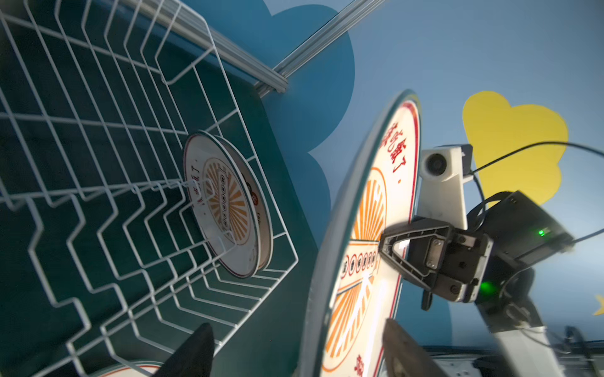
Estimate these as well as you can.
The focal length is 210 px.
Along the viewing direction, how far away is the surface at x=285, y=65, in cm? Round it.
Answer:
The camera is 68 centimetres from the surface at x=285, y=65.
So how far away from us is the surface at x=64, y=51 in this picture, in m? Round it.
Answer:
Maybe 0.26 metres.
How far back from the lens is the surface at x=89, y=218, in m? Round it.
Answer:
Roughly 0.24 metres from the viewpoint.
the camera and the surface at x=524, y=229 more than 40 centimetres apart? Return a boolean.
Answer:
false
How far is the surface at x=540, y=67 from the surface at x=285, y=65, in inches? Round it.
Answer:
I get 26 inches.
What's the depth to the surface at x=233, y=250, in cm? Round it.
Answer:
That's 33 centimetres.
